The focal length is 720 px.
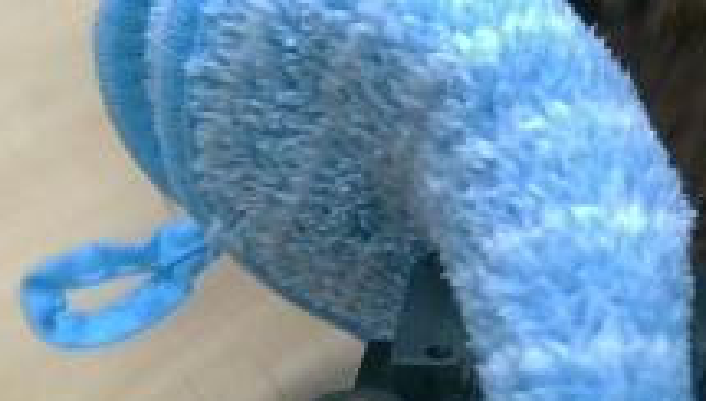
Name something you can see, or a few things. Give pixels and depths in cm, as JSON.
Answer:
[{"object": "fluffy blue cloth", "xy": [507, 248], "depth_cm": 7.3}]

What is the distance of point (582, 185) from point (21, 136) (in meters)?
0.253

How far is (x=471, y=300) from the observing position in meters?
0.075

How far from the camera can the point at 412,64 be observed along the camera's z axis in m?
0.080

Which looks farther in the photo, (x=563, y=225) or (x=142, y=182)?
(x=142, y=182)

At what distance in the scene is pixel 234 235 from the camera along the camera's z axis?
4.53 inches

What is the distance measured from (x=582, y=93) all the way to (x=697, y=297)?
2.9cm

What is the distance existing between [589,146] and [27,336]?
7.79 inches

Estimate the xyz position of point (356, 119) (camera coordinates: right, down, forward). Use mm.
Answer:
(1, -10, 90)

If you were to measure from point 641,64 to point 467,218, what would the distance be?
1.85 inches

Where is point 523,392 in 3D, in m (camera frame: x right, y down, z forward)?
(0.017, 0.019, 0.068)

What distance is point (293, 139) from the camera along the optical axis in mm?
96

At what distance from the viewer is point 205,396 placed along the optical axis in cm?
20.0

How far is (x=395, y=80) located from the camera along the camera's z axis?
8.2 cm

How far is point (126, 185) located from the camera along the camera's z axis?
256 millimetres

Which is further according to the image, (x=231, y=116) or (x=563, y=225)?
(x=231, y=116)

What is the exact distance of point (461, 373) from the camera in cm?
7.2

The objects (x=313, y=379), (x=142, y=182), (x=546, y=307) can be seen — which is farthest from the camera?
(x=142, y=182)
